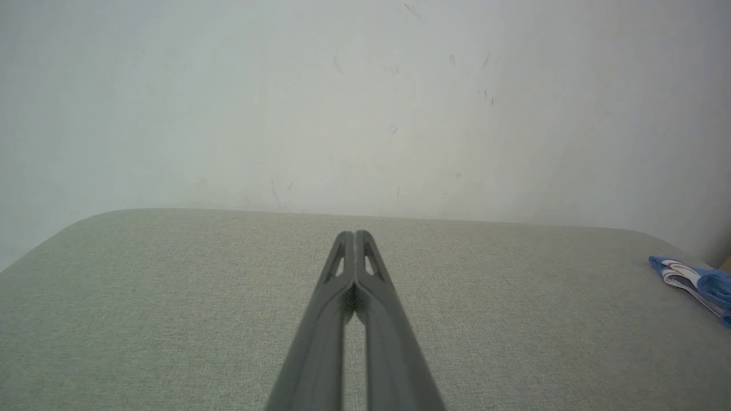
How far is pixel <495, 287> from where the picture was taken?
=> 12.6 inches
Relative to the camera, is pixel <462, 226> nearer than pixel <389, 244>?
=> no
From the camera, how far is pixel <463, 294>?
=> 12.0 inches
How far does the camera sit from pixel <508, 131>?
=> 22.4 inches
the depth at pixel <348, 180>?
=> 23.5 inches
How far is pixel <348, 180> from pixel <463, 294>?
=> 13.9 inches
